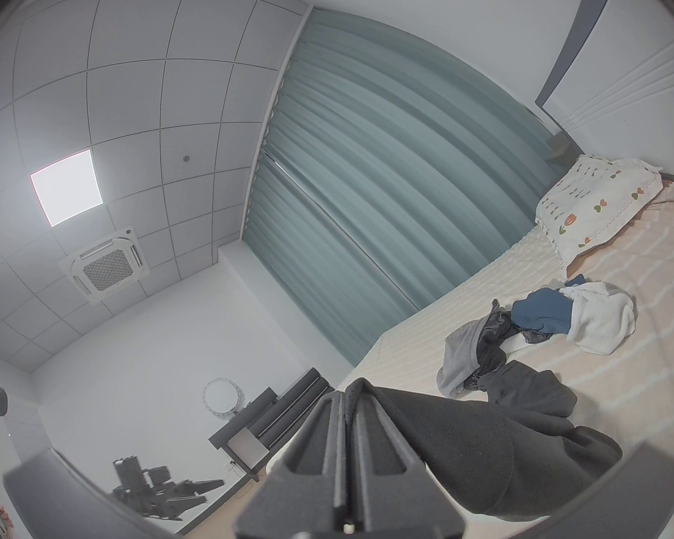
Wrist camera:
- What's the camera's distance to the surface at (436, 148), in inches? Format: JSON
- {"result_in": 51.1}
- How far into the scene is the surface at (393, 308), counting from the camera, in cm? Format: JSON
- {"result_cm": 209.6}
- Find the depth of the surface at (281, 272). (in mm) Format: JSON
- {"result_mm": 3131}
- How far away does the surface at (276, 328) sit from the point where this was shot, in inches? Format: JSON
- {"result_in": 117.9}
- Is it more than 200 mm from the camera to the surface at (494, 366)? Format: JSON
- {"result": true}
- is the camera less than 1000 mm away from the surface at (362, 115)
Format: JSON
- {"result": false}
